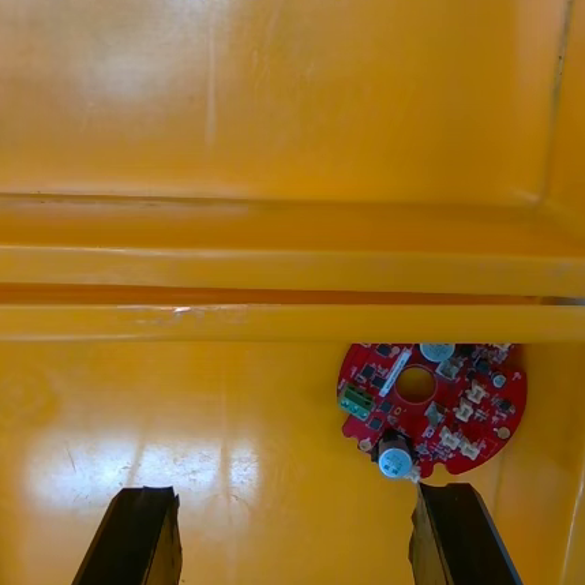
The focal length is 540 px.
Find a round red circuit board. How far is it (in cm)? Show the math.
Position in the image: (467, 409)
Edge pixels: (349, 410), (522, 410)
Size in pixels = 522 - 349 = 173 px
True size ≈ 8.5 cm
Distance from the camera = focal length · true size / size in pixels = 540 · 8.5 / 173 = 26.5 cm
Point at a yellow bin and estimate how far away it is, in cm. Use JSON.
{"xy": [289, 552], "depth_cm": 30.3}
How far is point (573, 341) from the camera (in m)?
0.196
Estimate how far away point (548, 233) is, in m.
0.216
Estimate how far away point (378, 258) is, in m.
0.189
